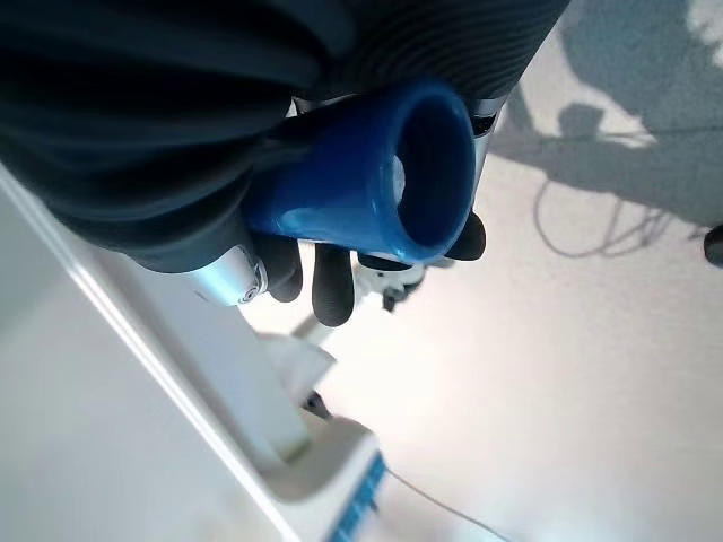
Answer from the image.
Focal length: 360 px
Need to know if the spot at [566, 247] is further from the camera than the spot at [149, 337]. Yep.
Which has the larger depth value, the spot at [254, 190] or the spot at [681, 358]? The spot at [681, 358].
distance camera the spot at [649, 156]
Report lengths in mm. Approximately 414mm.
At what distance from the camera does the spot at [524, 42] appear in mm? Approximately 69mm.
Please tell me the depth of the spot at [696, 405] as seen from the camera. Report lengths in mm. Approximately 547mm.
